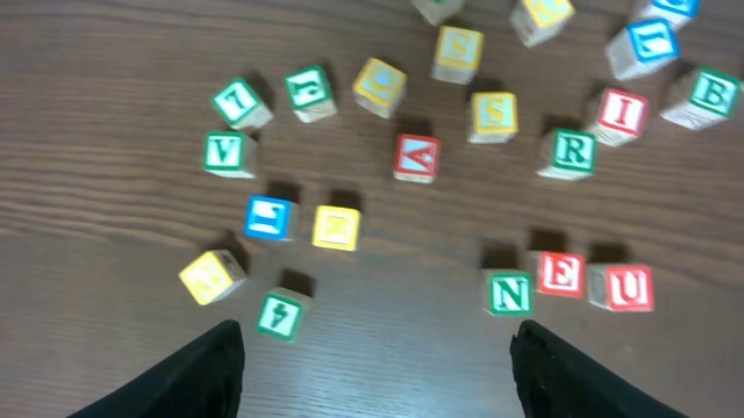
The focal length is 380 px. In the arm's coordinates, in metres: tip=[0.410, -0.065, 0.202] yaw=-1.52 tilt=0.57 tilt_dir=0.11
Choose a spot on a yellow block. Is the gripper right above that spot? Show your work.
Yellow block: pixel (337, 220)
Going straight down, the gripper lands at: (381, 281)
Error right in the image ≈ -0.032 m
Error up in the image ≈ 0.046 m
Image right, in the arm's axes = (cos(yaw), sin(yaw)) = (cos(-1.52), sin(-1.52)) = (0.051, -0.999)
Image up, in the arm's axes = (-sin(yaw), cos(yaw)) = (0.999, 0.051)
Move = error right × image right + error up × image up = -0.032 × (0.051, -0.999) + 0.046 × (0.999, 0.051) = (0.044, 0.034) m
New position = tip + move = (0.410, -0.065) + (0.044, 0.034) = (0.454, -0.031) m
Length of the move = √(0.044² + 0.034²) = 0.056 m
Lined up (within 0.02 m)? 0.056 ≥ 0.02, so no
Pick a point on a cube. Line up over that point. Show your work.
Cube: pixel (621, 285)
Going straight down, the gripper lands at: (381, 281)
Error right in the image ≈ 0.169 m
Error up in the image ≈ 0.001 m
Image right, in the arm's axes = (cos(yaw), sin(yaw)) = (cos(-1.52), sin(-1.52)) = (0.051, -0.999)
Image up, in the arm's axes = (-sin(yaw), cos(yaw)) = (0.999, 0.051)
Move = error right × image right + error up × image up = 0.169 × (0.051, -0.999) + 0.001 × (0.999, 0.051) = (0.010, -0.169) m
New position = tip + move = (0.410, -0.065) + (0.010, -0.169) = (0.420, -0.234) m
Length of the move = √(0.010² + (-0.169)²) = 0.169 m
Already lined up (within 0.02 m)? 0.169 ≥ 0.02, so no
